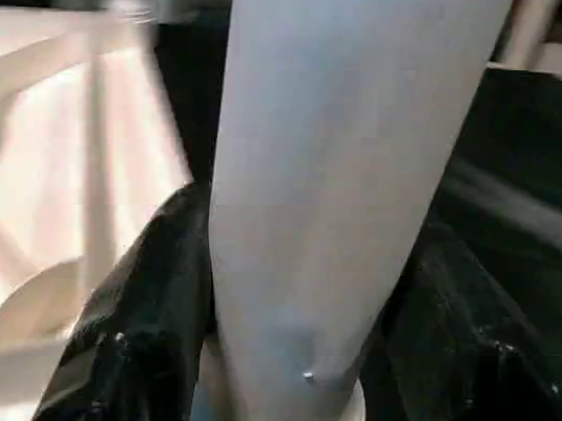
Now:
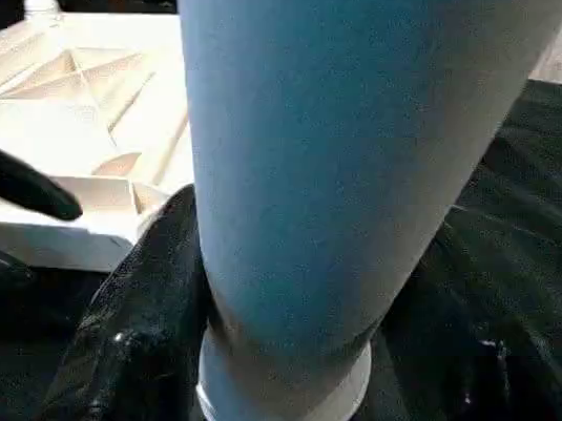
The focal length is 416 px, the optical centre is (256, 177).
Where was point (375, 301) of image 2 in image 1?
on the gripper
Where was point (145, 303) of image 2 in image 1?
on the gripper
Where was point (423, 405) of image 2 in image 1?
on the gripper
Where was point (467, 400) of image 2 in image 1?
on the gripper
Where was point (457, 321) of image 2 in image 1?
on the gripper
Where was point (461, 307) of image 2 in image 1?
on the gripper
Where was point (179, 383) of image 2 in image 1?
on the gripper
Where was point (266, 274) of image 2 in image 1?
moved
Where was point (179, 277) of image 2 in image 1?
on the gripper
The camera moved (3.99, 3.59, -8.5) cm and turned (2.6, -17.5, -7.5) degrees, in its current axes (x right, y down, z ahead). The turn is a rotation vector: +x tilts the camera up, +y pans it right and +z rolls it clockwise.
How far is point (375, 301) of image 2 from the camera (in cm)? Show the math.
Same point in image 1: it moves with the camera, so can't triangulate
Estimated depth: about 7.2 cm
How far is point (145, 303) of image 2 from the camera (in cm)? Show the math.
Same point in image 1: it moves with the camera, so can't triangulate
Estimated depth: about 6.4 cm
